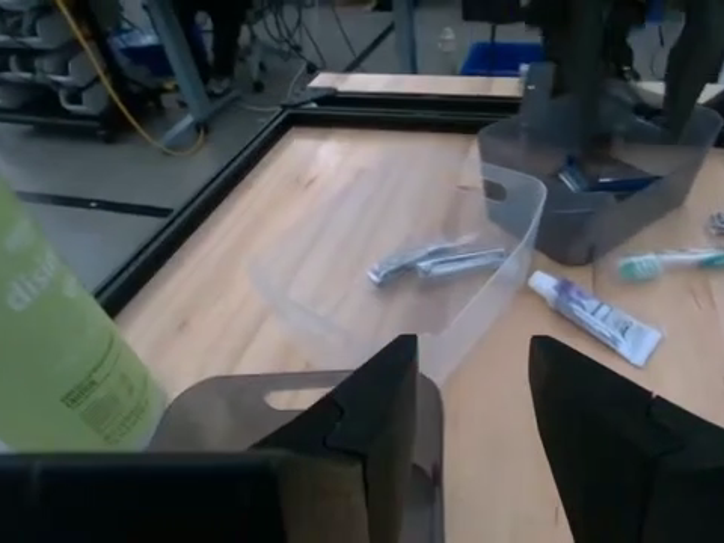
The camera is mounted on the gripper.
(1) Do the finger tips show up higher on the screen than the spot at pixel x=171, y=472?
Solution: Yes
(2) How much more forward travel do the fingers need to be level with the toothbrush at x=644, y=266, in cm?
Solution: 28.6 cm
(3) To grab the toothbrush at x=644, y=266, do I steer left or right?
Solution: Right
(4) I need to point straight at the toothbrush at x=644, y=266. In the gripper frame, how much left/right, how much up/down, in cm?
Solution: 16.4 cm to the right, 7.4 cm down
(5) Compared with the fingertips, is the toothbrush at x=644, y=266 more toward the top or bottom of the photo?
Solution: Top
